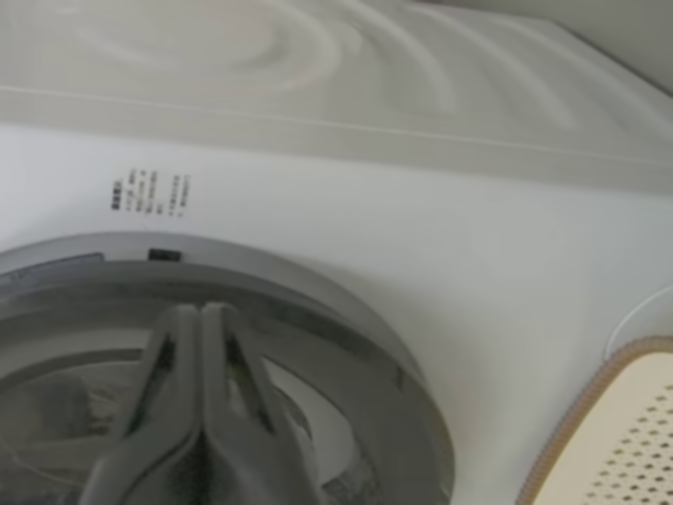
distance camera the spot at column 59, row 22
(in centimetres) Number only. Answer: 52.8
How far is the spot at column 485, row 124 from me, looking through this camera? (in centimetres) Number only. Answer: 54.4
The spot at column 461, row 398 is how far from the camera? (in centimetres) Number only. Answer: 59.3
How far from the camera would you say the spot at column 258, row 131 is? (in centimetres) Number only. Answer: 44.6
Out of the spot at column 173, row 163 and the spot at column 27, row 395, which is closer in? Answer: spot at column 173, row 163
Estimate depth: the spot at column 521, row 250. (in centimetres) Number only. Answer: 51.1
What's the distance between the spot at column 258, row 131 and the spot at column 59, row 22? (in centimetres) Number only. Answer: 22.0
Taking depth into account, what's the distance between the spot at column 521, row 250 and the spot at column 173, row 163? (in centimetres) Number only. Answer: 24.3
